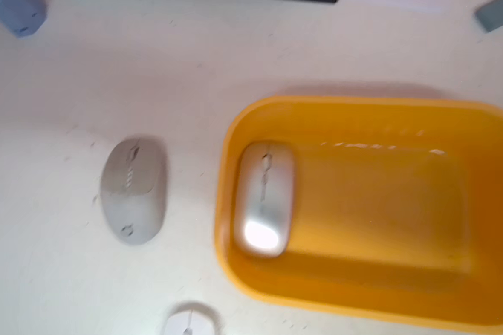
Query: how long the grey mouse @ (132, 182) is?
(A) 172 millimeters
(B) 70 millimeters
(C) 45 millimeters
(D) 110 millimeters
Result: (D)
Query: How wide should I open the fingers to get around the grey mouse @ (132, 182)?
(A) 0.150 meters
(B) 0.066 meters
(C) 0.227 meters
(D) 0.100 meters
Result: (B)
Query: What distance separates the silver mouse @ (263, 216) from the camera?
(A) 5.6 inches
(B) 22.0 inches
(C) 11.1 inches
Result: (C)
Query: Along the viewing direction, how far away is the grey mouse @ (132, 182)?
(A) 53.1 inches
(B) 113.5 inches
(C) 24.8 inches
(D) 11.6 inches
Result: (D)
